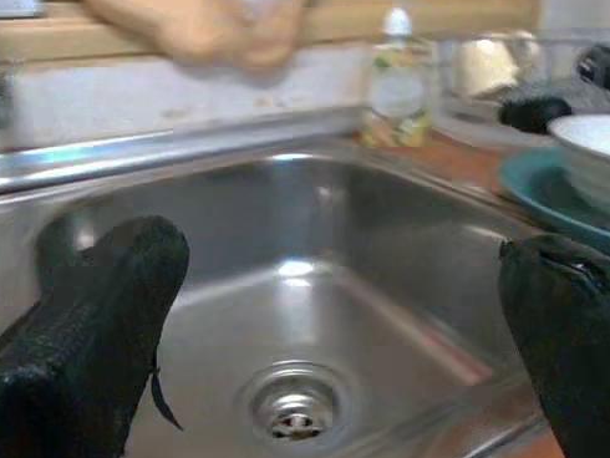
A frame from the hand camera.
### Can you see whether the spot at (239, 397) or the soap bottle at (398, 84) is farther from the camera?
soap bottle at (398, 84)

### Could you tell me how far apart the soap bottle at (398, 84) and the spot at (270, 197) really are in m?
0.191

### Relative to the camera, is the spot at (563, 202) nearer than the spot at (270, 197)? Return a boolean.
true

### Tell me how far into the scene the spot at (420, 199) sits, measured from the camera. Measure in m.
0.484

### Find how much deeper the spot at (498, 105) is than the spot at (281, 457) in this image. Measure in m.
0.208

### What distance is the spot at (344, 178) from the camera at in m?
0.554

